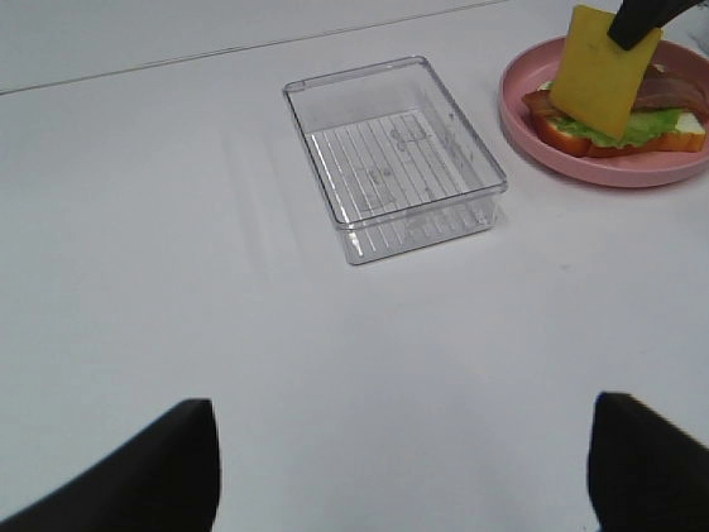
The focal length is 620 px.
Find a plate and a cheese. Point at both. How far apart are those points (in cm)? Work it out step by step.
Plate: pixel (650, 169), depth ≈ 49.8 cm
Cheese: pixel (599, 76), depth ≈ 50.3 cm
Gap across the image ≈ 8.5 cm
Depth gap = 50.3 − 49.8 = 0.5 cm
Distance = √(gap across the image² + depth gap²) = √(8.5² + 0.5²) = 8.5 cm
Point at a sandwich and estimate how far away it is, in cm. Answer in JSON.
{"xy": [670, 116], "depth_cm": 53.5}
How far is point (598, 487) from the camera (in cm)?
11.7
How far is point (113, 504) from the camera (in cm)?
8.1
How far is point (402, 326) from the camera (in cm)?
43.5
